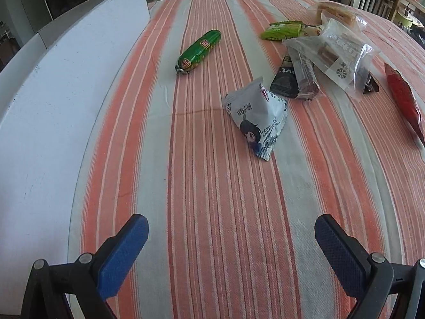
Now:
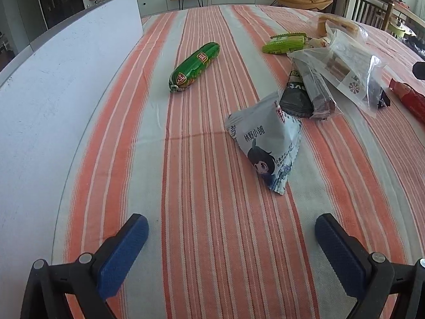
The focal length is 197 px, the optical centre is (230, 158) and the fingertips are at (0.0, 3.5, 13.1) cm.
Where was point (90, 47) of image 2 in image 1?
[102, 36]
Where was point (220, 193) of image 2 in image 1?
[216, 158]
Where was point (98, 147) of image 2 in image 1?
[114, 121]
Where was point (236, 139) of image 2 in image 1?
[231, 115]
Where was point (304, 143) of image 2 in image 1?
[289, 119]
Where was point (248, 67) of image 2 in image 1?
[246, 52]
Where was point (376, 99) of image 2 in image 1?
[363, 85]
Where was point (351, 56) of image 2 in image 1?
[341, 44]
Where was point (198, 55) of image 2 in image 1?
[201, 42]
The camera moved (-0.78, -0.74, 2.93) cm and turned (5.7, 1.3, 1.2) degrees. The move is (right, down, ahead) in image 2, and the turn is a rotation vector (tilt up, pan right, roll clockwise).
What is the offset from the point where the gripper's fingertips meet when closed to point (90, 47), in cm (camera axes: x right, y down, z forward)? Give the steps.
In image 1: (102, 36)
Lens distortion: too large to triangulate
Estimated depth ≈ 14.7 cm
Right of the camera ≈ -15.2 cm
Down from the camera ≈ -12.0 cm
Offset = (right, down, depth) - fingertips = (-15.2, -12.0, 14.7) - (0.0, 3.5, 13.1) = (-15.2, -15.5, 1.6) cm
Would the fingertips close on that exact spot? no
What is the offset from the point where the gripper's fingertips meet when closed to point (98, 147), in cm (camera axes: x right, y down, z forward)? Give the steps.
In image 1: (114, 121)
Lens distortion: too large to triangulate
Estimated depth ≈ 14.6 cm
Right of the camera ≈ -11.6 cm
Down from the camera ≈ -1.0 cm
Offset = (right, down, depth) - fingertips = (-11.6, -1.0, 14.6) - (0.0, 3.5, 13.1) = (-11.6, -4.5, 1.5) cm
Would the fingertips close on that exact spot? no
